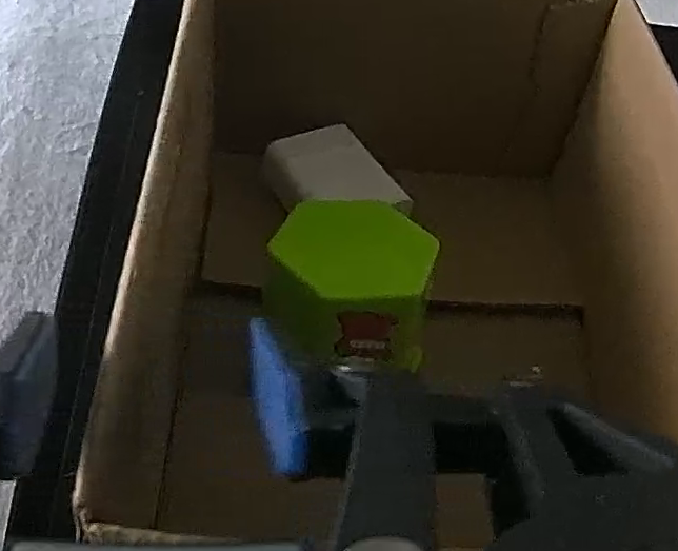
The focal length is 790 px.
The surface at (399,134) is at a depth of 11.2 inches.
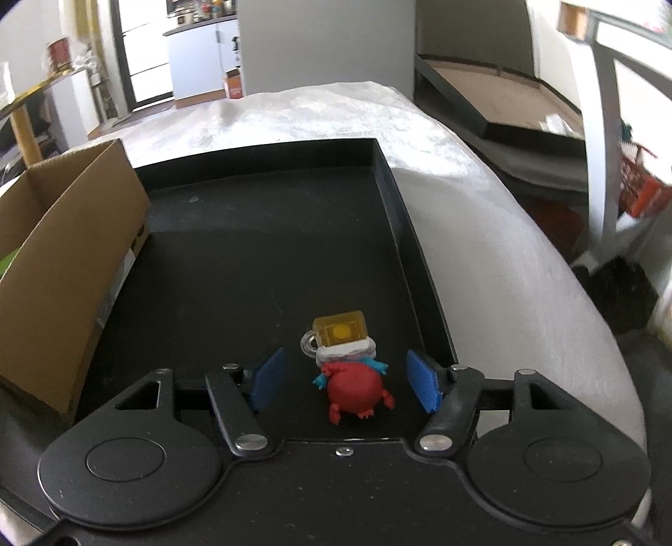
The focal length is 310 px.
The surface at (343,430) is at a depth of 5.3 inches.
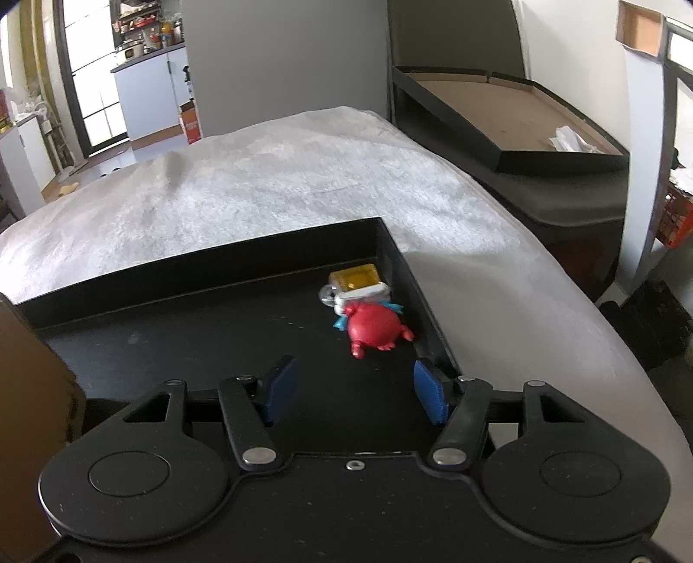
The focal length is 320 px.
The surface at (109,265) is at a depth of 9.7 inches.
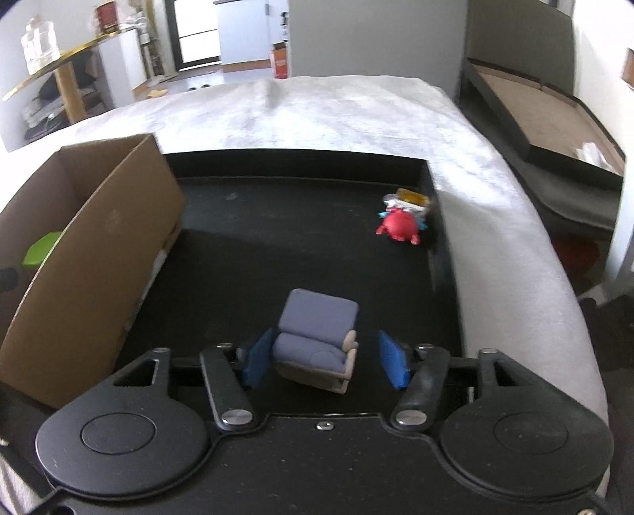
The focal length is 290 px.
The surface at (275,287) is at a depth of 7.8 inches.
